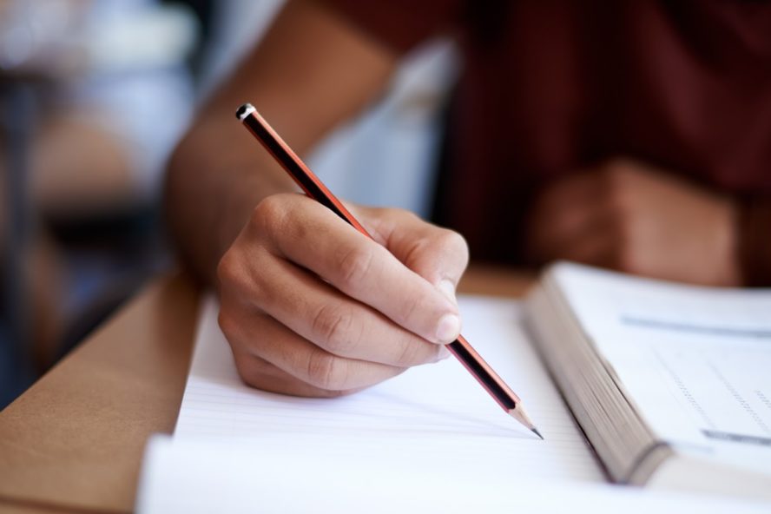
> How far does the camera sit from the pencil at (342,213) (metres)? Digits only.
0.437
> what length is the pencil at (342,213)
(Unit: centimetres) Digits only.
16.6
